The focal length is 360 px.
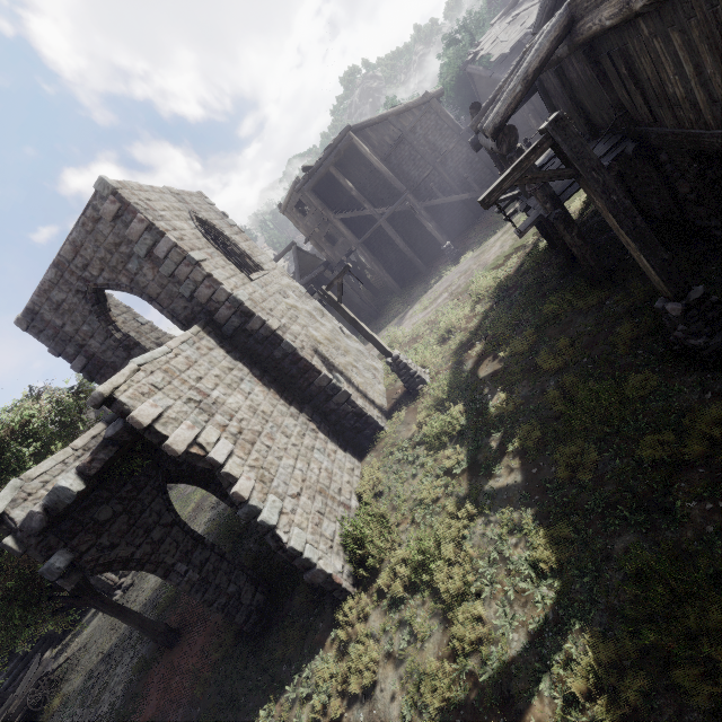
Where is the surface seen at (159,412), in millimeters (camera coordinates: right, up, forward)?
(-4210, -1073, 7547)

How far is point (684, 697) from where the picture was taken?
3.81 metres

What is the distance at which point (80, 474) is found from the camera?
744 centimetres

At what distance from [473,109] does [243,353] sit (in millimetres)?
10991

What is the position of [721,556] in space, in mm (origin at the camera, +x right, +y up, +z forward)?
(4341, -2357, 4348)

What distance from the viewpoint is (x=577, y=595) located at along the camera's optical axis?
5.22 meters

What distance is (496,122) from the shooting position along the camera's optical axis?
8250mm

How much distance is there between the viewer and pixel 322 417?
1259cm

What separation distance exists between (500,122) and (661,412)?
694 centimetres

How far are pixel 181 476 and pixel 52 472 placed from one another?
10.2 ft

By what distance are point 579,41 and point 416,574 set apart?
11499 mm

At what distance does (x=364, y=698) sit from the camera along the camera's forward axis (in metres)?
6.54

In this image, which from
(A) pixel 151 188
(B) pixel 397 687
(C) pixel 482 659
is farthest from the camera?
(A) pixel 151 188

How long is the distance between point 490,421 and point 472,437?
0.63 metres

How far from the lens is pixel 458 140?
24.2 m

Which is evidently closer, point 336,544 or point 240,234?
point 336,544

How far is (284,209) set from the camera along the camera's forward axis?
25.6m

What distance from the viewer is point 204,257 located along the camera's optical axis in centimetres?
1125

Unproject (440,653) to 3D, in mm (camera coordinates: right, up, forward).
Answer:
(1353, -4980, 6141)

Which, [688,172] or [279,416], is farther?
[279,416]

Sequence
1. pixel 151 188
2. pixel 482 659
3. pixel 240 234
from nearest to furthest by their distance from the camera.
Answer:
pixel 482 659
pixel 151 188
pixel 240 234

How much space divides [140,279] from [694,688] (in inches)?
551

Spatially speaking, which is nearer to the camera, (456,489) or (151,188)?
(456,489)
